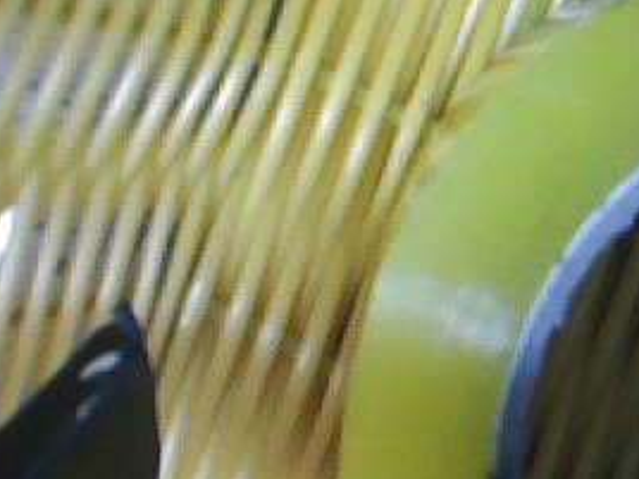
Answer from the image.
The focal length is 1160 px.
- How far is pixel (x=489, y=325) away from the translucent yellow tape roll at pixel (x=456, y=325)? In millimetres, please. Digits only.
= 3
- How far is pixel (x=108, y=153) away from pixel (x=187, y=330)? In millimetres, please. Digits only.
= 27
- How far is pixel (x=609, y=425) away from pixel (x=160, y=120)? In millimetres, please. Digits only.
= 75
- How far is pixel (x=449, y=339) away from pixel (x=327, y=282)? In millimetres, please. Digits only.
= 56
- Which of pixel (x=108, y=153) or the translucent yellow tape roll at pixel (x=456, y=325) is the shorter distance from the camera?
= translucent yellow tape roll at pixel (x=456, y=325)
- Is pixel (x=489, y=325) nearer the camera than pixel (x=609, y=425), or is it the reverse?
= pixel (x=489, y=325)
- What's the z-distance of pixel (x=449, y=339) from the camera? In millimetres, please. Digits only.
= 110
